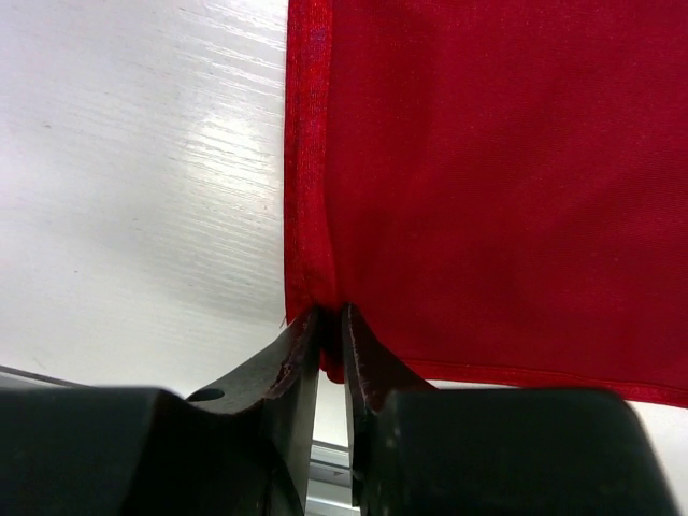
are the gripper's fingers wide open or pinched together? pinched nearly shut
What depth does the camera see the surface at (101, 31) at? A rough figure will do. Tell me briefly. I'd say 118 mm.
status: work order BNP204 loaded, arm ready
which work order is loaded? the loaded work order is BNP204.
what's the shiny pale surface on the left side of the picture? it looks like a white tabletop with light reflecting off it.
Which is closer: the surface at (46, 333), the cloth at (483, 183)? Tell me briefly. Looks like the cloth at (483, 183).
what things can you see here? red cloth, white tabletop, dark gripper fingers, metal strip
